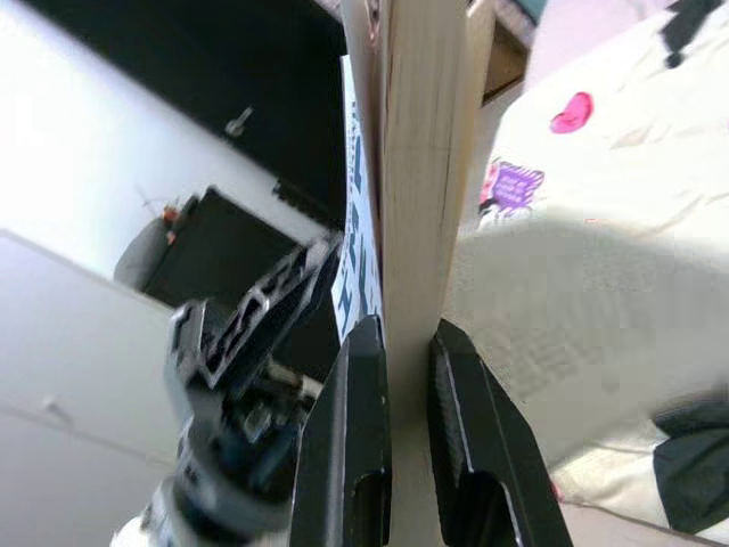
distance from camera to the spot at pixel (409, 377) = 90 mm
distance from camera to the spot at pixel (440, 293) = 86 mm
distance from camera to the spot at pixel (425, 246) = 82 mm
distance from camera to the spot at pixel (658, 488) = 404 mm
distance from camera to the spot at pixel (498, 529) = 65 mm
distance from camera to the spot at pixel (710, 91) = 531 mm
